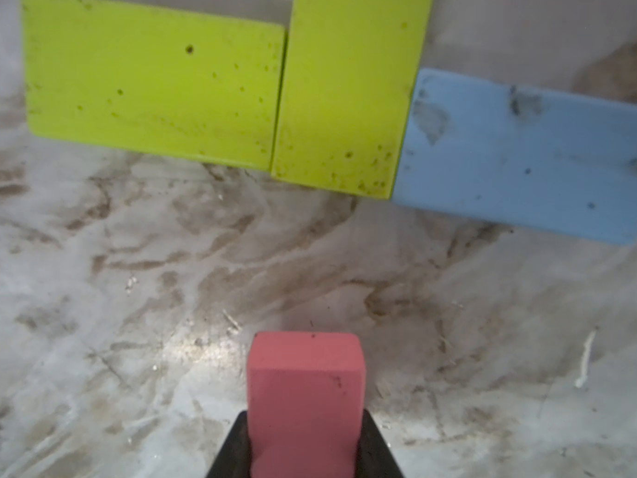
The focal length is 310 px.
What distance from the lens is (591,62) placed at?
8.4 centimetres

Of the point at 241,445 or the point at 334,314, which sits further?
the point at 334,314

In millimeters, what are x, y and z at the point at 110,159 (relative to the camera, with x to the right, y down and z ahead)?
(-61, -22, 89)

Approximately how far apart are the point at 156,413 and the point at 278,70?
0.356 feet

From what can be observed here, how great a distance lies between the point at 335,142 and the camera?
7.3cm

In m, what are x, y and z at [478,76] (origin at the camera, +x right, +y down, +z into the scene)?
(0.042, -0.039, 0.085)

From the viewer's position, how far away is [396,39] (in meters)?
0.07

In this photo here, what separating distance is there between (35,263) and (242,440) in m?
0.08

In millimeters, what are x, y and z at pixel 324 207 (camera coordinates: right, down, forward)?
(2, -8, 91)

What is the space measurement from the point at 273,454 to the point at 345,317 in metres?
0.04

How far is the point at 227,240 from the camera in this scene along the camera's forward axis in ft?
0.30

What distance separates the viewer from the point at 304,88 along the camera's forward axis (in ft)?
0.23

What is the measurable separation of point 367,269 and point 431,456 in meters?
0.07

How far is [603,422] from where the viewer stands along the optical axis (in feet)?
0.34

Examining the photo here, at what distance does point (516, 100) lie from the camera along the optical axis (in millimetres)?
72

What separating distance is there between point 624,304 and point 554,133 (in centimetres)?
6.0

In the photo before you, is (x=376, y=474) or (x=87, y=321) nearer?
(x=376, y=474)

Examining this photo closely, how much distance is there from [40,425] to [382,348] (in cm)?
12.4

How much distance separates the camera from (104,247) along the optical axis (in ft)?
0.31

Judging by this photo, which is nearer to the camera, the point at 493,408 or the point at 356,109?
the point at 356,109

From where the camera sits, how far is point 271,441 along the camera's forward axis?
2.95 inches
